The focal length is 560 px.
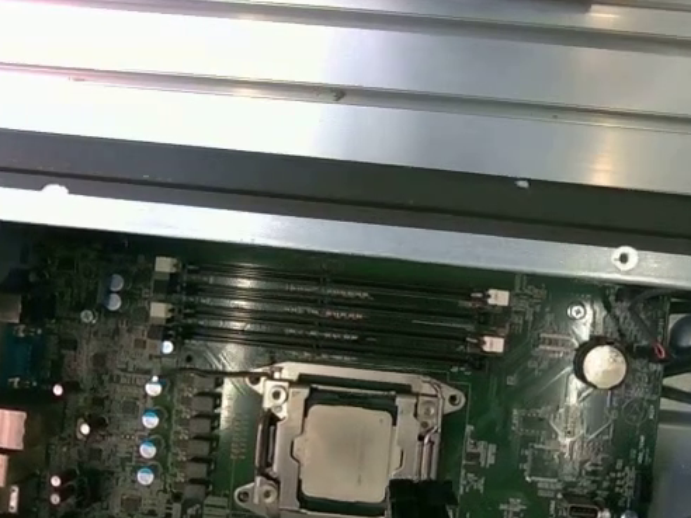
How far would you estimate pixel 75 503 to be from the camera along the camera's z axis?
264mm

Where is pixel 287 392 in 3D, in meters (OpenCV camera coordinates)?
(-0.027, 0.062, 0.259)

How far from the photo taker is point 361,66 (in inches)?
11.62

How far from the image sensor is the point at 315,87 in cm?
29.9

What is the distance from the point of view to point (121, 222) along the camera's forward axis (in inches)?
4.62

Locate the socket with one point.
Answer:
(354,393)

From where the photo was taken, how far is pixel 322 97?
30.0 cm

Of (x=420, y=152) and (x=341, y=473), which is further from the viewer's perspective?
(x=420, y=152)

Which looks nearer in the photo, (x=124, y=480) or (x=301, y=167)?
(x=301, y=167)

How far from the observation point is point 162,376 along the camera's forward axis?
0.881 ft

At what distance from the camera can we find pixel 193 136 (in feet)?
0.981

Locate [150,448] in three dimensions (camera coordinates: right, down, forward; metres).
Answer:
(-0.090, 0.088, 0.259)

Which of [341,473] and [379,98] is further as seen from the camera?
[379,98]

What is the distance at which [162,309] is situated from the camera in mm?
252

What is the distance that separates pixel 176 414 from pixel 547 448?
177mm

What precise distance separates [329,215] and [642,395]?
211 mm

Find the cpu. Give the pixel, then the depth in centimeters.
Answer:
[343, 448], 25.2 centimeters

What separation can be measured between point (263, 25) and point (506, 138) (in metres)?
0.139

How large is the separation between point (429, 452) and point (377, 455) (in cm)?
2.4
